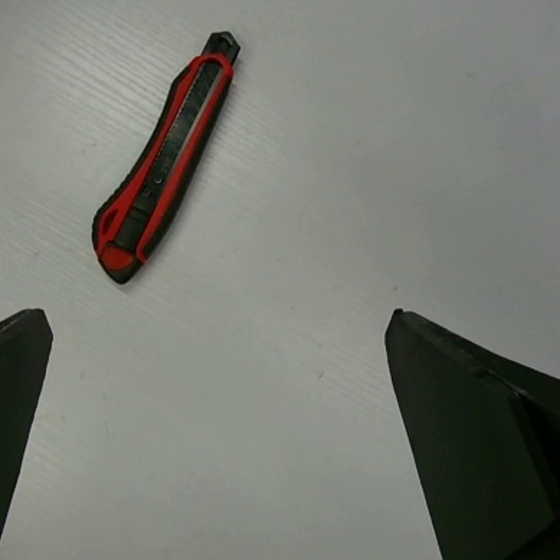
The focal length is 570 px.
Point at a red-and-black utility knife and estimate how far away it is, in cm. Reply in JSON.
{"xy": [134, 220], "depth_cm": 32.1}
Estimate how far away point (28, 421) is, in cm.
13.5
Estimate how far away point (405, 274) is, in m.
0.337
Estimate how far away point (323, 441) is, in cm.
32.8
